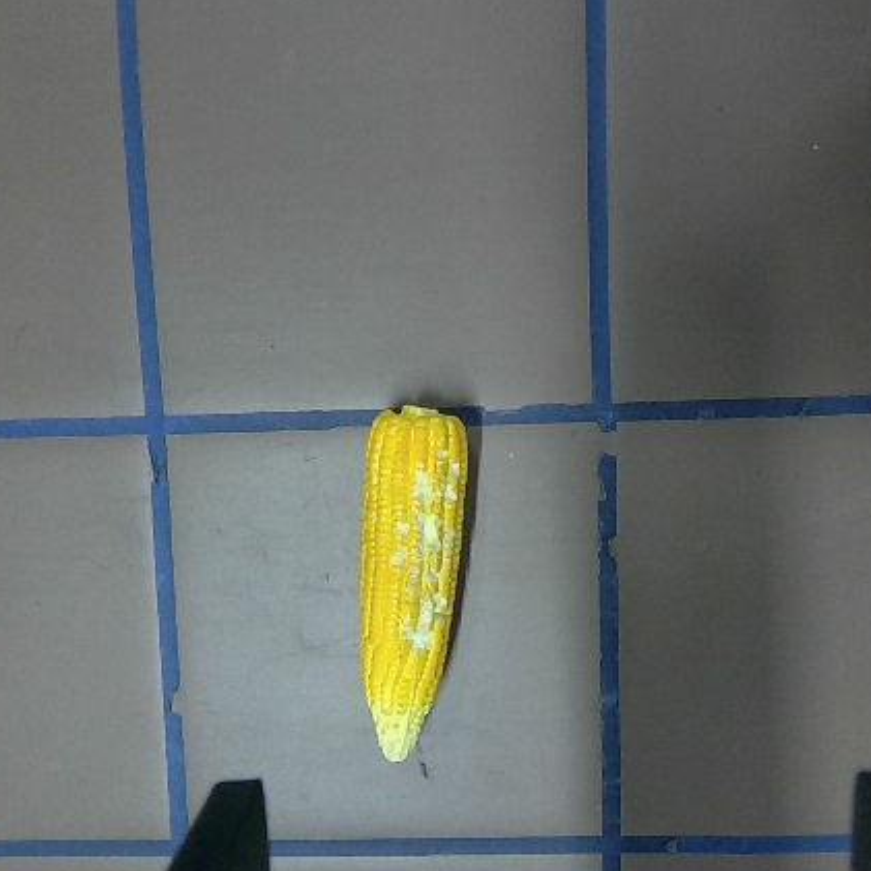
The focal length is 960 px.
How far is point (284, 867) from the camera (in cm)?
53.4
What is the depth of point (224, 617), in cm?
52.0
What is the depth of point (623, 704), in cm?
51.7
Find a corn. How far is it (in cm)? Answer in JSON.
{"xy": [418, 445], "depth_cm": 46.2}
